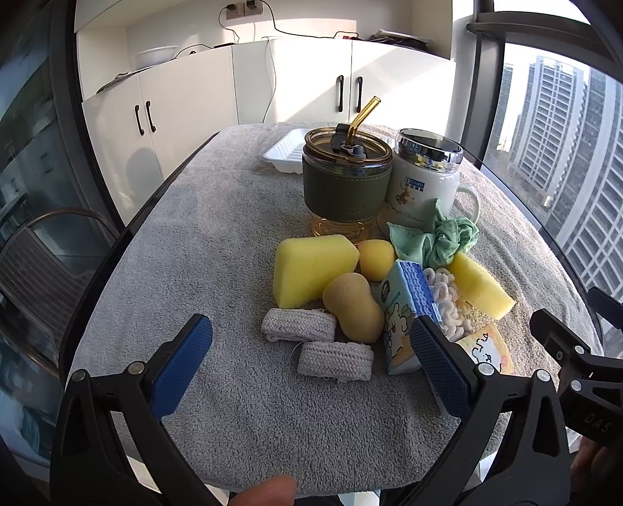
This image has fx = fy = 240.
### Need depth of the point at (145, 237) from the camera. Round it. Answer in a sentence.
I'd say 28 centimeters.

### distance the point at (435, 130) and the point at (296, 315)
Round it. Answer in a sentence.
That's roughly 89 centimeters.

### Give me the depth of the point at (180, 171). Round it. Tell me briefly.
About 44 centimeters.

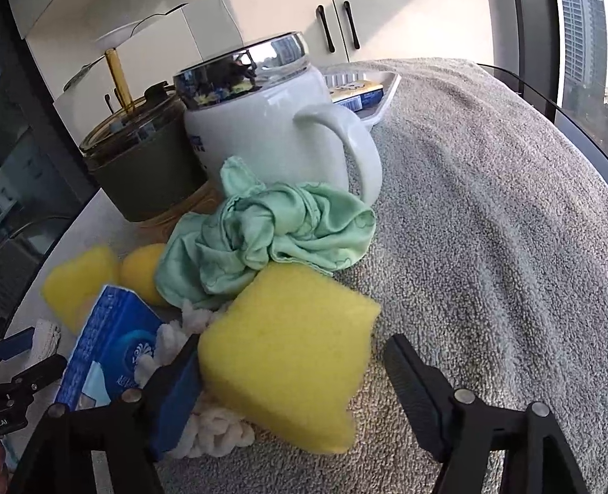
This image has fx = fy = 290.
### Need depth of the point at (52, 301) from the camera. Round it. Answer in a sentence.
I'd say 15 centimeters.

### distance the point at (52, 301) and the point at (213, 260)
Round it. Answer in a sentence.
That's roughly 15 centimeters.

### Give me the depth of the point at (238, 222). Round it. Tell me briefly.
About 11 centimeters.

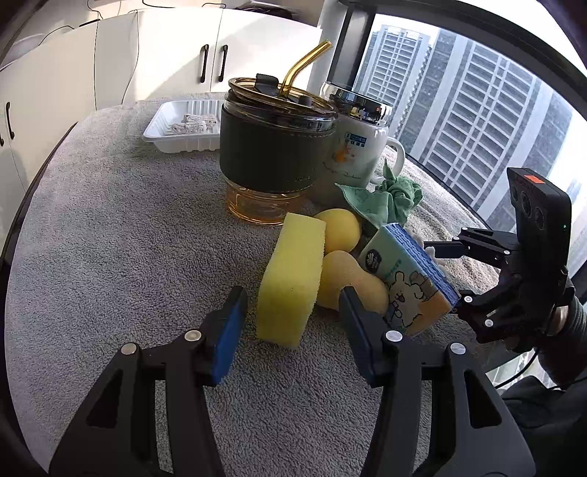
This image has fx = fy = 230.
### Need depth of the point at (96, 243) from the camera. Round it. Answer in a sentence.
I'd say 14 centimeters.

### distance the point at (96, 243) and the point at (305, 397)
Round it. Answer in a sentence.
That's roughly 20 centimeters.

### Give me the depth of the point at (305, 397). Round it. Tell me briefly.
About 11 centimeters.

